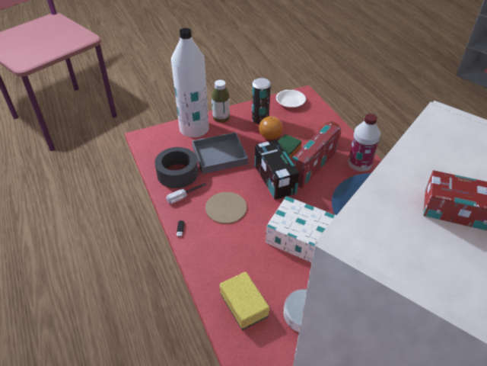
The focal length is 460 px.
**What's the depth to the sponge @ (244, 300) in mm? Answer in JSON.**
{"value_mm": 934}

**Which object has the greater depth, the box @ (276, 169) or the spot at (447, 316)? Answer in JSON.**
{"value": "box @ (276, 169)"}

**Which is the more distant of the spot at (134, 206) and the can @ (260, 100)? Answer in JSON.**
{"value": "spot at (134, 206)"}

